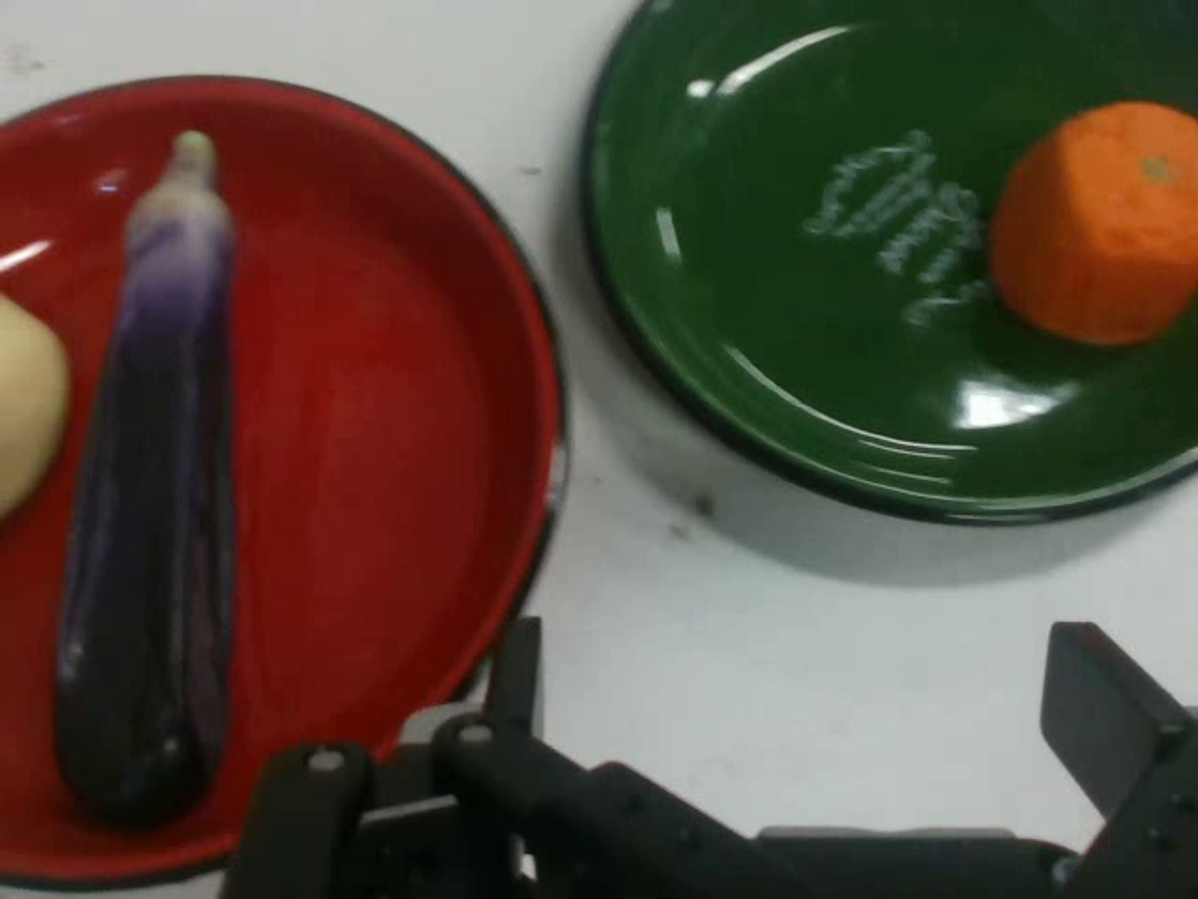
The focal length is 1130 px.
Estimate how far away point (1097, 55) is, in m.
0.380
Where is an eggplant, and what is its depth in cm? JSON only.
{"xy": [150, 487], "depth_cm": 31.6}
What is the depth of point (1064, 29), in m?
0.384
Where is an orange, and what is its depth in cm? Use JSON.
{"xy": [1094, 223], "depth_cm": 31.5}
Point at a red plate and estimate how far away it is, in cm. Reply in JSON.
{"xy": [414, 429], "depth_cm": 34.7}
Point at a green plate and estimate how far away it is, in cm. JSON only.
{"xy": [787, 336], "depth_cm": 34.9}
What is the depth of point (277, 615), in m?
0.329
